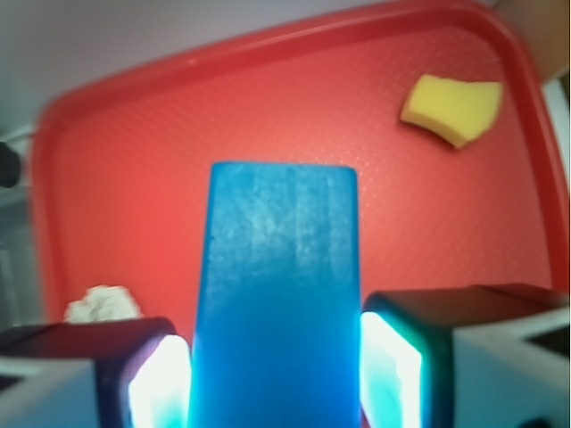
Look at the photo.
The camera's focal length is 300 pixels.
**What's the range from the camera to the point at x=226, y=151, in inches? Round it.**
~10 inches

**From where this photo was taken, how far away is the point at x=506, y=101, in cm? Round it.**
~23 centimetres

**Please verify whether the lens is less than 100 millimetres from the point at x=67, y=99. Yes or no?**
no

